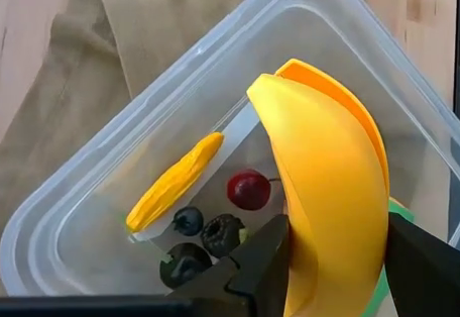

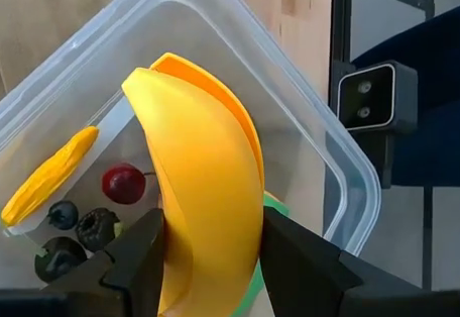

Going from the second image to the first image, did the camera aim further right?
no

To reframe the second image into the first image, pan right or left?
left

